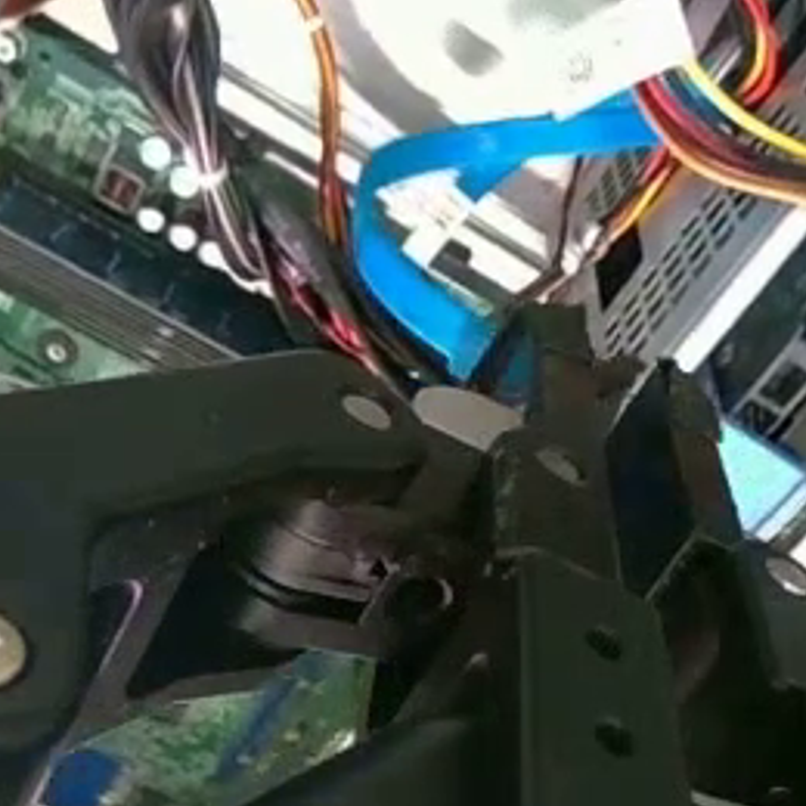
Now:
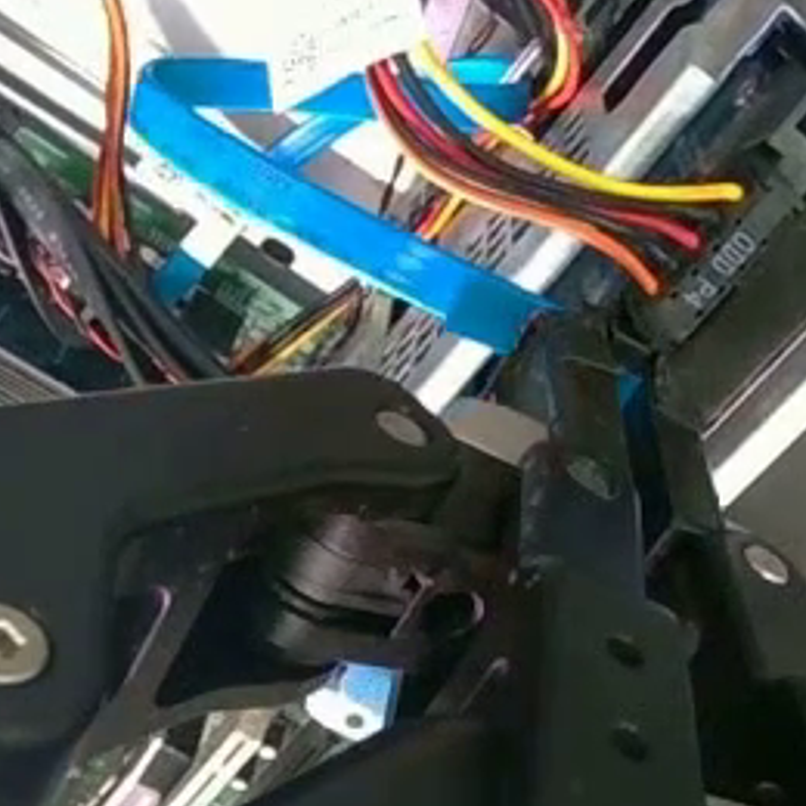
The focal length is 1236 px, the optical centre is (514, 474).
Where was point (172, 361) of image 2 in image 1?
[402, 347]
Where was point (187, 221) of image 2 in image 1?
[406, 229]
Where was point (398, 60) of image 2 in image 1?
[668, 73]
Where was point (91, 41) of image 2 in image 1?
[292, 74]
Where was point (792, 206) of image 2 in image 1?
out of view
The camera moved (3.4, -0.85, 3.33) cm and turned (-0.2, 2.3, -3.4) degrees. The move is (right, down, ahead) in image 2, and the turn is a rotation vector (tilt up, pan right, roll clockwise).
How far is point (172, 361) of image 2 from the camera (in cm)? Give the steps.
In image 1: (402, 347)
Lens distortion: small
With the camera's turn undone = (402, 347) rotated by (0.2, -2.3, 3.4) degrees = (360, 334)
Disparity in x = 360 − 172 = 188 px
Pixels from centre = 360 − 514 = -154 px
Depth = (focal length × move right − pixels from centre × move ahead) / disparity = (1236 × 3.4 − (-154) × 3.33) / 188 = (4202.4 − (-512.82)) / 188 = 4715.22 / 188 = 25.1 cm
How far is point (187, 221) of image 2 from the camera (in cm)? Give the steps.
In image 1: (406, 229)
Lens distortion: small
With the camera's turn undone = (406, 229) rotated by (0.2, -2.3, 3.4) degrees = (371, 216)
Disparity in x = 371 − 187 = 184 px
Pixels from centre = 371 − 514 = -143 px
Depth = (focal length × move right − pixels from centre × move ahead) / disparity = (1236 × 3.4 − (-143) × 3.33) / 184 = (4202.4 − (-476.19)) / 184 = 4678.59 / 184 = 25.4 cm
